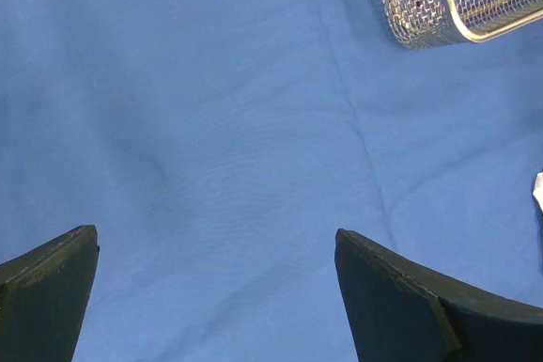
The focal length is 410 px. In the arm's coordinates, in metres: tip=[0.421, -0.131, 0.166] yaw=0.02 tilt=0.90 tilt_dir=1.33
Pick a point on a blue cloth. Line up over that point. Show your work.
Blue cloth: at (187, 103)
Where the gripper would land: (154, 208)
Error right in the picture ≈ 0.021 m
Error up in the picture ≈ 0.075 m
Picture right, in the arm's axes = (cos(yaw), sin(yaw)) = (cos(0.02), sin(0.02)) = (1.000, 0.020)
Picture up, in the arm's axes = (-sin(yaw), cos(yaw)) = (-0.020, 1.000)
Move = error right × picture right + error up × picture up = 0.021 × (1.000, 0.020) + 0.075 × (-0.020, 1.000) = (0.019, 0.075) m
Target = tip + move = (0.421, -0.131) + (0.019, 0.075) = (0.440, -0.056) m
Length of the move = √(0.019² + 0.075²) = 0.077 m
Already lined up (within 0.02 m)? 0.077 ≥ 0.02, so no
